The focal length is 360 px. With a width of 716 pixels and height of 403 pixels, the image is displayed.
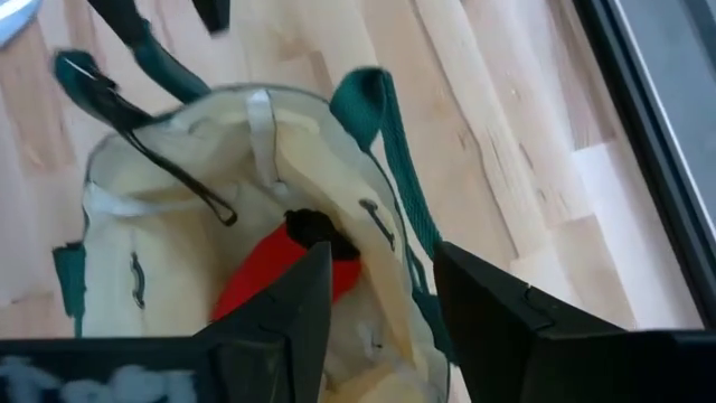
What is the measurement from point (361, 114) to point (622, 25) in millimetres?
287

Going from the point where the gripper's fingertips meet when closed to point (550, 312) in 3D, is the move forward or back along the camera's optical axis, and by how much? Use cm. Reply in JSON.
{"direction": "back", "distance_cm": 4.5}

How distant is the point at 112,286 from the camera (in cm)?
16.0

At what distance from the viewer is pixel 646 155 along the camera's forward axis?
0.302 metres

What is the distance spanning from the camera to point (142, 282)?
0.182 m

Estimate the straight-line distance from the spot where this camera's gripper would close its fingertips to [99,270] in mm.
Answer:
127

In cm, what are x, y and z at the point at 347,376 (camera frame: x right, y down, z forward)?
(-0.7, 13.2, 27.2)

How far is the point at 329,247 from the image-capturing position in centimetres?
10.3

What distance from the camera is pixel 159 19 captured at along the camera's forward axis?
0.310 metres

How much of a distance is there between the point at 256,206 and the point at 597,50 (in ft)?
1.052

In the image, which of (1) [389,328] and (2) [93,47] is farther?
(2) [93,47]

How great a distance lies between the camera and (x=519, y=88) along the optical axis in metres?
0.313

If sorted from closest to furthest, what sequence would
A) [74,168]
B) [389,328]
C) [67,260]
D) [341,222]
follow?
[67,260] → [341,222] → [389,328] → [74,168]

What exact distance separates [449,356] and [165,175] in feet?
0.540

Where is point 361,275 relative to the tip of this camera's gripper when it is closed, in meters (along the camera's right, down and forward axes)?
(-0.006, 0.039, 0.170)

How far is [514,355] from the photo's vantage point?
0.212 feet

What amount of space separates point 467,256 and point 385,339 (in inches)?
7.79

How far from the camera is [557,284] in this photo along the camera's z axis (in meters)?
0.297

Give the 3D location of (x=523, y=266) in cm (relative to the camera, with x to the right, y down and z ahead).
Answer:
(13.7, 5.5, 29.7)

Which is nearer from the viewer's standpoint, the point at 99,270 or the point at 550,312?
the point at 550,312

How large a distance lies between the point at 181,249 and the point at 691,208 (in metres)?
0.387

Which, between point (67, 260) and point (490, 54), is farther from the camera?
point (490, 54)

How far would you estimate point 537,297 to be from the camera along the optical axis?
7.1cm

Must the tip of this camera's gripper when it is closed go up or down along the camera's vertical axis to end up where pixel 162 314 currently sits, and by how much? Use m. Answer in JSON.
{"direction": "down", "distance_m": 0.042}

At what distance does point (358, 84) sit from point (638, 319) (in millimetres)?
305

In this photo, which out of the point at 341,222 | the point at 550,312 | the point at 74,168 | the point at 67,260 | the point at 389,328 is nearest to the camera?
the point at 550,312

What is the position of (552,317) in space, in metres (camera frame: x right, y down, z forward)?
(0.034, 0.020, 0.063)
